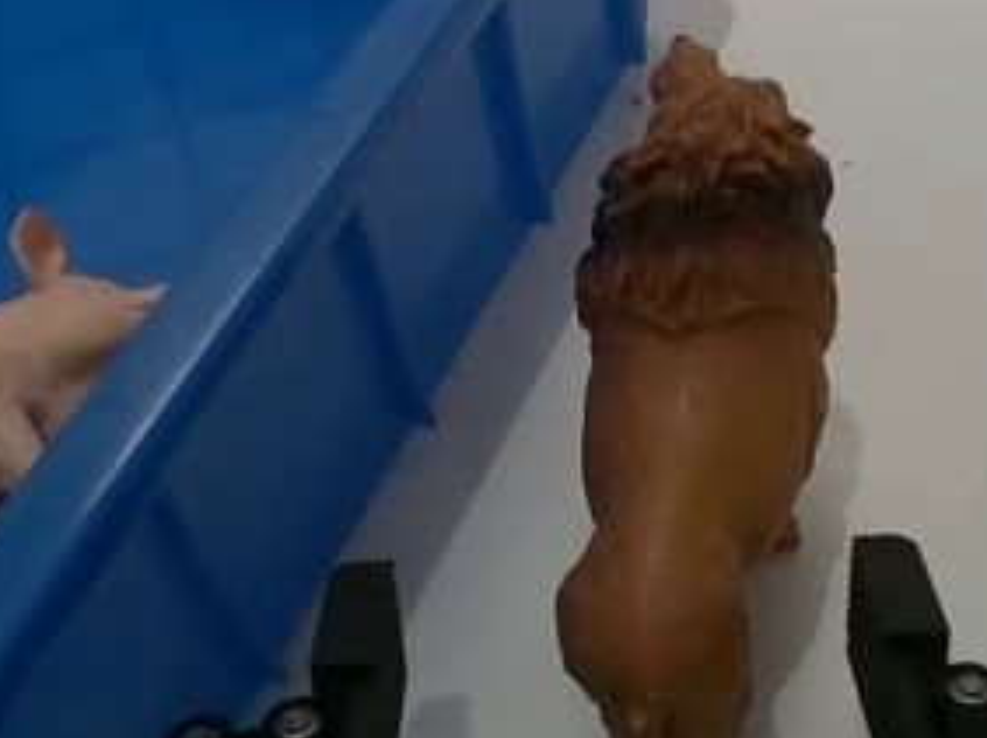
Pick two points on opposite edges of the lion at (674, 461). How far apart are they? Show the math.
Actual span ~ 3.1 cm
Endpoints: (581, 456), (812, 470)
Apparent span = sqrt((812 - 581)**2 + (470 - 456)**2) = 231 px
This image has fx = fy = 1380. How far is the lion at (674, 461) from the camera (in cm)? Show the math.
Distance from the camera = focal length * actual span / apparent span = 1380 * 3.1 / 231 = 18.5 cm
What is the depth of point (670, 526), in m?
0.16
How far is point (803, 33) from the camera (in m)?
0.29
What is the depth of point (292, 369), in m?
0.18
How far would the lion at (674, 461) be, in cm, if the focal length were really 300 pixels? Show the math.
Distance from the camera = focal length * actual span / apparent span = 300 * 3.1 / 231 = 4.0 cm
